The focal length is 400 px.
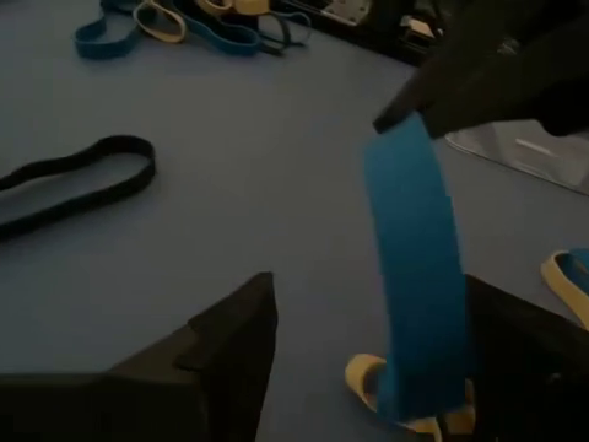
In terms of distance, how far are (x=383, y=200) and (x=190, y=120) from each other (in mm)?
293

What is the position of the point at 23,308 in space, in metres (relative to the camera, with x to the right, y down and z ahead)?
(-0.137, 0.045, 0.214)

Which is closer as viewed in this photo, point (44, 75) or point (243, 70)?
point (44, 75)

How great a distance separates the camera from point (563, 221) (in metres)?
0.340

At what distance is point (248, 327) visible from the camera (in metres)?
0.079

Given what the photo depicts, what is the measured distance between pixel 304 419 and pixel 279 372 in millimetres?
27

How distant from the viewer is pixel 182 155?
1.033 feet

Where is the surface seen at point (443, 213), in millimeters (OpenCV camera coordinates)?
(32, -2, 82)

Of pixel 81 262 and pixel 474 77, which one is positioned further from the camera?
pixel 81 262

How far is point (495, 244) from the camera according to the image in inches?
11.94

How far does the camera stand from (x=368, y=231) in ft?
0.955

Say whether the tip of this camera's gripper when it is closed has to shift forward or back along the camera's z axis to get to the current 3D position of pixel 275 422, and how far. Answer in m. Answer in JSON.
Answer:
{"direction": "forward", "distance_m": 0.084}

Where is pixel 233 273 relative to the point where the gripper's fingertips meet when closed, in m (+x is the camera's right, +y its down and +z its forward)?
(-0.057, 0.012, 0.140)

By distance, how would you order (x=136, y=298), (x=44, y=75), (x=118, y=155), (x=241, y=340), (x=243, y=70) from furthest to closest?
(x=243, y=70) → (x=44, y=75) → (x=118, y=155) → (x=136, y=298) → (x=241, y=340)

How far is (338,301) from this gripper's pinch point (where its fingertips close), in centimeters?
14.1

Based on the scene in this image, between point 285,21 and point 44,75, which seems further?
point 285,21

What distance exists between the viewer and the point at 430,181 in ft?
0.275

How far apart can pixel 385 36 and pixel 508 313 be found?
50.6 centimetres

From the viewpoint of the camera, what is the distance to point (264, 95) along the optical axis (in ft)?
1.296

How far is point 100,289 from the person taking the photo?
228 millimetres

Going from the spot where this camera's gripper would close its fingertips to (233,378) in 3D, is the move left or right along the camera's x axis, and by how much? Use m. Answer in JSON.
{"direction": "left", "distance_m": 0.031}

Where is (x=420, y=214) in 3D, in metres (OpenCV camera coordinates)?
(0.027, -0.001, 0.083)

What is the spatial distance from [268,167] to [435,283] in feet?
0.824

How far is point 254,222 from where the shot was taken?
279 millimetres

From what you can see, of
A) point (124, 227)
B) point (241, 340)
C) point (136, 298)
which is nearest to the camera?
point (241, 340)

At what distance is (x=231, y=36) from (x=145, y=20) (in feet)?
0.291

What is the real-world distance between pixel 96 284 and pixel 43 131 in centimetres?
14.7
